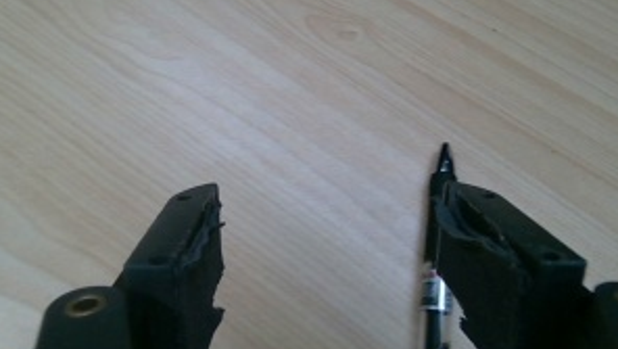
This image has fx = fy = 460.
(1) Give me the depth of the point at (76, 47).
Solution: 21.9 cm.
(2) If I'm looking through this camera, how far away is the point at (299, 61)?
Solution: 22.3 cm.
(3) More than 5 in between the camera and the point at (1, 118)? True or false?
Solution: True.
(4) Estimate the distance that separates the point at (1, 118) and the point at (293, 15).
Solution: 14.7 cm.
